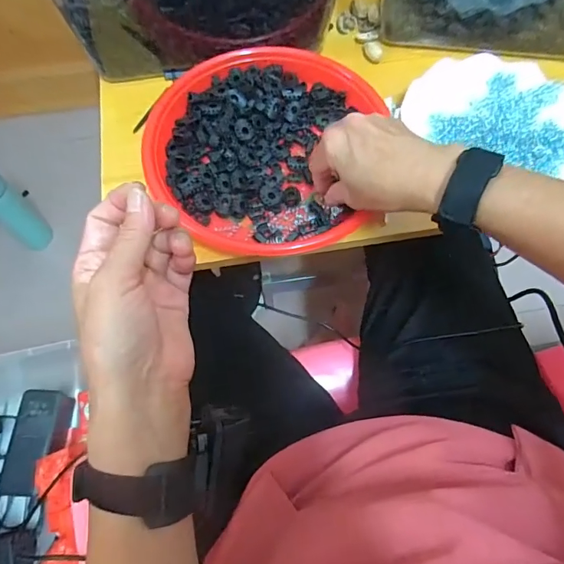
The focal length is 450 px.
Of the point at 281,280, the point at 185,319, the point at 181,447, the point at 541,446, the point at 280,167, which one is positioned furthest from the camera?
the point at 281,280

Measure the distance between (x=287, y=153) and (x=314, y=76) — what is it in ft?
0.317

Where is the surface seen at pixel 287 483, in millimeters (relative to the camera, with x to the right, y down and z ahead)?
(5, 162, 359)

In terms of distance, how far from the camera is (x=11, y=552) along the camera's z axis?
0.527 m

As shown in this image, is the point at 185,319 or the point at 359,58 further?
the point at 359,58

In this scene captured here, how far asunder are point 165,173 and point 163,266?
0.174 m

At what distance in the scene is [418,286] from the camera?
1.637 feet

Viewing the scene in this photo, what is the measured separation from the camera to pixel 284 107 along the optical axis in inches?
17.92

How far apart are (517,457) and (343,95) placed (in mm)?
374

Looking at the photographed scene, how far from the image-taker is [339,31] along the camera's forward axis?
525mm

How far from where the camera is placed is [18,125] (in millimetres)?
1089

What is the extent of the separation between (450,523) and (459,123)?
0.367 metres

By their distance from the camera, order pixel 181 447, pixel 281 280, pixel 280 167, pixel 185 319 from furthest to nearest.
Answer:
pixel 281 280 → pixel 280 167 → pixel 185 319 → pixel 181 447

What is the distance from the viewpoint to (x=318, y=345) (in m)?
0.870

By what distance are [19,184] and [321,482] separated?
113.9cm

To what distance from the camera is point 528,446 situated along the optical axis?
1.124ft

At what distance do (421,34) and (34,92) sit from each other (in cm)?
94.5

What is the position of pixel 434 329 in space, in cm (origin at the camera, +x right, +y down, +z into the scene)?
(16.7, 5.1, 48.6)

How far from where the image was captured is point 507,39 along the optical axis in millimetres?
505

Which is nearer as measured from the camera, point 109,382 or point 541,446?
point 109,382

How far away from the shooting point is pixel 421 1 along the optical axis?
50.9cm

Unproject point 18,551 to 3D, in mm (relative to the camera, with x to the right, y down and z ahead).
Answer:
(-317, 324, 536)

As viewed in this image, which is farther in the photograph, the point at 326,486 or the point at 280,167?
the point at 280,167
